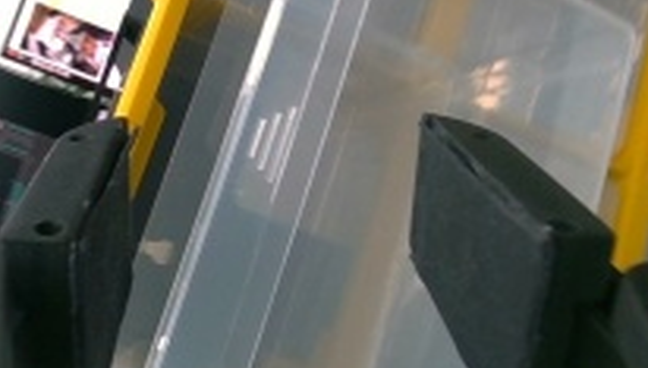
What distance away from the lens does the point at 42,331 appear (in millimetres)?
71

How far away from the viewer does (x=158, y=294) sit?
20.2 cm

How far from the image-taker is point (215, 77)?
21.3cm

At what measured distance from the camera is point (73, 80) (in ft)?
5.405

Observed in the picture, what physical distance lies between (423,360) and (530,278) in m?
0.065

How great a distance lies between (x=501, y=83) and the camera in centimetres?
14.9

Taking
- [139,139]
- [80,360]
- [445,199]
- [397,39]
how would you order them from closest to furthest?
1. [80,360]
2. [445,199]
3. [397,39]
4. [139,139]

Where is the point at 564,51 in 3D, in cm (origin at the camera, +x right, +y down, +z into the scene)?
(5.0, -2.8, 15.4)

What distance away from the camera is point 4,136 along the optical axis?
1.615 metres

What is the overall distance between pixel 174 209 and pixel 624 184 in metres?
0.175

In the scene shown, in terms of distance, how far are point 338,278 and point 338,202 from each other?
0.047 feet

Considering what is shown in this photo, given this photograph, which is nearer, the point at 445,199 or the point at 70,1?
the point at 445,199

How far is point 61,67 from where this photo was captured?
64.15 inches

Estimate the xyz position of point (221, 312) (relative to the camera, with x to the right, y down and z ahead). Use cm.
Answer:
(-1.7, 2.0, 10.9)

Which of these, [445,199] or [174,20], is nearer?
[445,199]

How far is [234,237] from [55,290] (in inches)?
1.72

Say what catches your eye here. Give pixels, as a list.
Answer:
- clear drawer [357,212]

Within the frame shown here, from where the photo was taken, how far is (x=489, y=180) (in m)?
0.088
